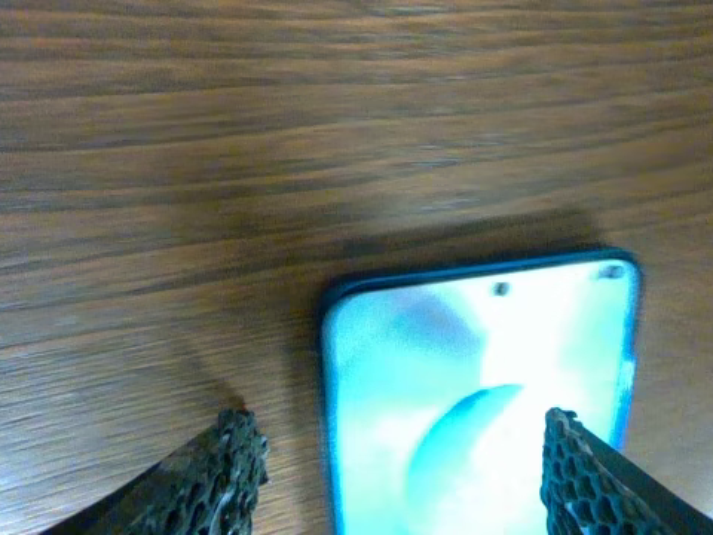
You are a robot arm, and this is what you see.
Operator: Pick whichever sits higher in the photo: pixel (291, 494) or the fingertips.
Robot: the fingertips
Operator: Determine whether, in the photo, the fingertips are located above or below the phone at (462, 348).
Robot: below
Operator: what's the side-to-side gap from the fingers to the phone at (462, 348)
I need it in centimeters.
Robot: right by 1.2 centimeters
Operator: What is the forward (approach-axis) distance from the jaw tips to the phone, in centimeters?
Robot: about 1.1 centimeters
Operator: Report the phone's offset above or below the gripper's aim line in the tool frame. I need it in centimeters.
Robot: up by 1.4 centimeters
